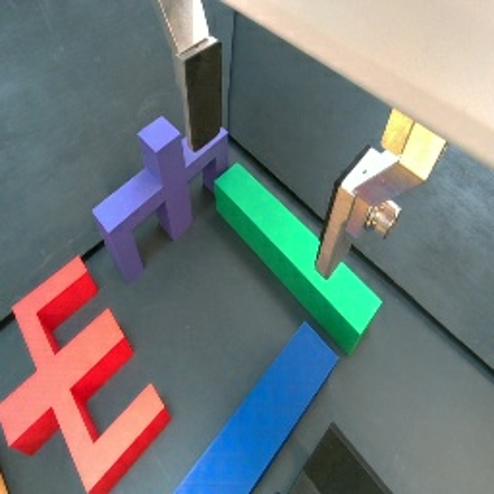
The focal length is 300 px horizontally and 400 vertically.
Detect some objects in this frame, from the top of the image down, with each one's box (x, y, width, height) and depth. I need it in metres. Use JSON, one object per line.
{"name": "purple block", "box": [93, 118, 135, 162], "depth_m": 0.304}
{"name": "green rectangular block", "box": [216, 164, 166, 189], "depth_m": 0.278}
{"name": "blue rectangular block", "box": [93, 170, 71, 63], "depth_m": 0.296}
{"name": "red block", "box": [0, 259, 170, 233], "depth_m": 0.246}
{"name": "blue rectangular block", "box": [176, 322, 162, 172], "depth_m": 0.221}

